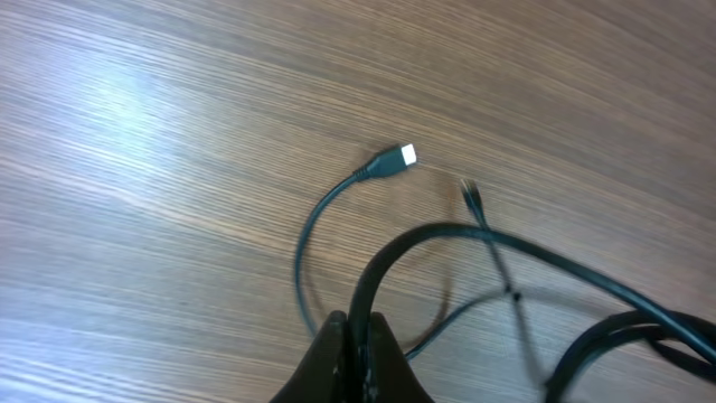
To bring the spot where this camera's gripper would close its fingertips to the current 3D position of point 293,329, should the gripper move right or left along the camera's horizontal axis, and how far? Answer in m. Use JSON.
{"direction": "left", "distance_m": 0.051}

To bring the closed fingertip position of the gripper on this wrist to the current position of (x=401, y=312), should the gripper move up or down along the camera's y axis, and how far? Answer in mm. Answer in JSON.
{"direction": "down", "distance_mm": 59}

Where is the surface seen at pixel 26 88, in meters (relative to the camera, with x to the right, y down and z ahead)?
(-0.234, -0.080, 0.252)

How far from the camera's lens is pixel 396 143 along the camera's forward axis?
0.987 ft

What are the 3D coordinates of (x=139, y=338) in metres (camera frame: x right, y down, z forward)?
(-0.165, 0.102, 0.269)

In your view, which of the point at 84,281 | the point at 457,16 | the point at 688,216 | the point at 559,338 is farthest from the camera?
the point at 688,216

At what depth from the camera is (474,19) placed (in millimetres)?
311

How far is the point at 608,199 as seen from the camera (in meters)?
0.339

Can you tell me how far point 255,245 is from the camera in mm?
283

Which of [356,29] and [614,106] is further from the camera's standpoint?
[614,106]

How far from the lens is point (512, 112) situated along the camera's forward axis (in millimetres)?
319

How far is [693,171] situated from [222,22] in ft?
1.494

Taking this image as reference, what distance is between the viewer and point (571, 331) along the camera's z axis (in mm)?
336

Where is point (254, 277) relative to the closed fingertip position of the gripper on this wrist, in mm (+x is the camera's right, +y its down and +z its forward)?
(-81, 24, 188)

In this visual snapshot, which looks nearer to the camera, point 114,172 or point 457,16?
point 114,172

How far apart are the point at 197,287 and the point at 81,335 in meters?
0.087

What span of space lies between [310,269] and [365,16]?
209 mm

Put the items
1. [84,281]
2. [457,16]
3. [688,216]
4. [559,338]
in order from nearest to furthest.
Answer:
1. [84,281]
2. [457,16]
3. [559,338]
4. [688,216]

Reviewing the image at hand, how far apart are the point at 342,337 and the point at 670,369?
442 millimetres

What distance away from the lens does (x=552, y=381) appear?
13.12 inches

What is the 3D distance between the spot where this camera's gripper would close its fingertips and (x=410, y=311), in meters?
0.224

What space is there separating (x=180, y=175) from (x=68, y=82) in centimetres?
10.0

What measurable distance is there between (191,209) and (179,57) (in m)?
0.114

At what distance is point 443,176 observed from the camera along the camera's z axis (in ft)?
1.014

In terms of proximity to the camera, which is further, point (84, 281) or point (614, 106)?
point (614, 106)

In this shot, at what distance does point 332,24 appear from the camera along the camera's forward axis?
28.9 centimetres

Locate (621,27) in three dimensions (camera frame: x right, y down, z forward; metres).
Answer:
(0.247, -0.164, 0.337)
